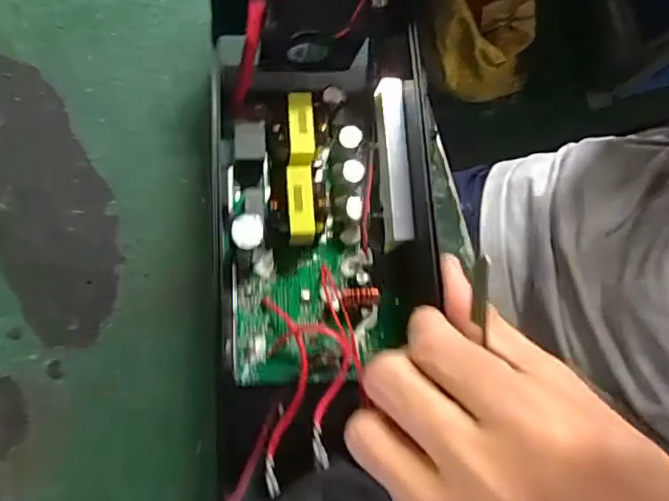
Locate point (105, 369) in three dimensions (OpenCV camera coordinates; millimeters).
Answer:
(-119, 62, 241)

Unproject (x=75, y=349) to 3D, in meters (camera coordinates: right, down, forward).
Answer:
(-0.136, 0.052, 0.241)

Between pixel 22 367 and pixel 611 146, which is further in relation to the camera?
pixel 611 146

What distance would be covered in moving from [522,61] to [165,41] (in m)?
1.039

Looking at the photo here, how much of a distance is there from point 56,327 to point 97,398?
0.143ft

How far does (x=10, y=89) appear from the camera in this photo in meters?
0.257

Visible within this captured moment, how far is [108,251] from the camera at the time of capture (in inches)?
10.01

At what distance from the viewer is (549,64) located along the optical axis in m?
1.166

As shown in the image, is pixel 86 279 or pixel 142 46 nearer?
pixel 86 279

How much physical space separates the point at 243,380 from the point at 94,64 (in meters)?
0.203

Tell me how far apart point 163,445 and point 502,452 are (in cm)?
16.0

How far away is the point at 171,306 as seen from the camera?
257mm

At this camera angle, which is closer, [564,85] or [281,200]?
[281,200]

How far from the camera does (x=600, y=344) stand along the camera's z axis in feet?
1.328

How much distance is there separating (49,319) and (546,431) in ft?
0.742

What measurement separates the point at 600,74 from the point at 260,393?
46.01 inches

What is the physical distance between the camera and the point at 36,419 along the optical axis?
0.752 ft

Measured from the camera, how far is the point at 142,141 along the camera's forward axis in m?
0.271

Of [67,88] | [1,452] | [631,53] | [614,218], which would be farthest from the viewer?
[631,53]

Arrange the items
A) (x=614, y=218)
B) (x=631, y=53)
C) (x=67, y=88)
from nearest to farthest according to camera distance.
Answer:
1. (x=67, y=88)
2. (x=614, y=218)
3. (x=631, y=53)

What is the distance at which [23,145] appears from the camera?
0.252 metres

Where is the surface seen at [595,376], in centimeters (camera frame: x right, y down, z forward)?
(18.1, 9.1, 40.3)

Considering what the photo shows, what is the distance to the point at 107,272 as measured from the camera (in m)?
0.253
